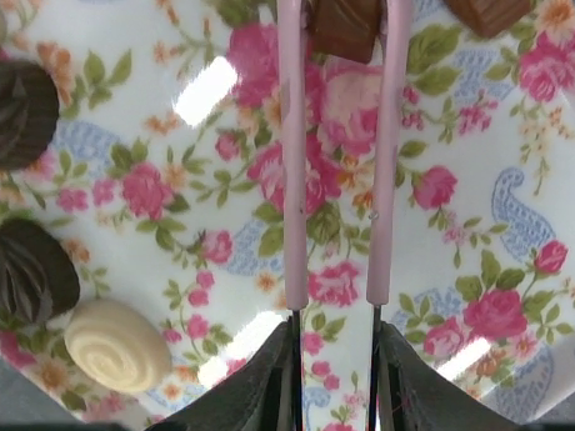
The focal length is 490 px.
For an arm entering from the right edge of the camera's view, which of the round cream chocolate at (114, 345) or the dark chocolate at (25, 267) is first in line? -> the round cream chocolate
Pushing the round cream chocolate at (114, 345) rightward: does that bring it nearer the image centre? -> yes
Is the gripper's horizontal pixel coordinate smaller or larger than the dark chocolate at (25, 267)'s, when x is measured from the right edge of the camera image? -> smaller
